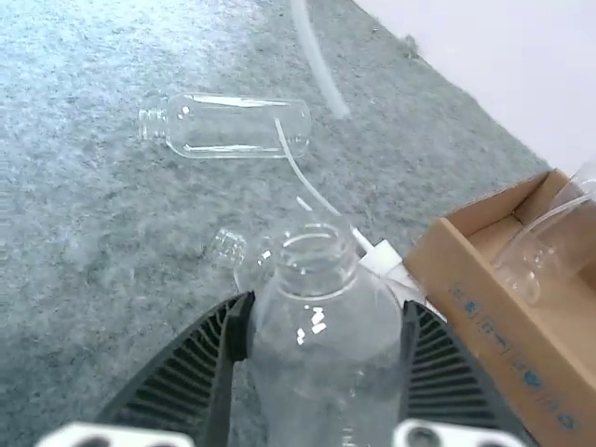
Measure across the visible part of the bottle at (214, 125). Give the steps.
True size ≈ 13.3 cm
Opposite edges: (139, 125), (310, 125)
Apparent size = 310 − 139 = 171 px
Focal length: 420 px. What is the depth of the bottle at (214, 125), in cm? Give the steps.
Distance from the camera = focal length × true size / apparent size = 420 × 13.3 / 171 = 32.7 cm
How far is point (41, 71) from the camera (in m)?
0.298
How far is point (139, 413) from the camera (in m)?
0.079
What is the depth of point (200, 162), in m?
0.284
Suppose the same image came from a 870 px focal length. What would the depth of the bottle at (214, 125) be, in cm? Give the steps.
Distance from the camera = focal length × true size / apparent size = 870 × 13.3 / 171 = 67.7 cm
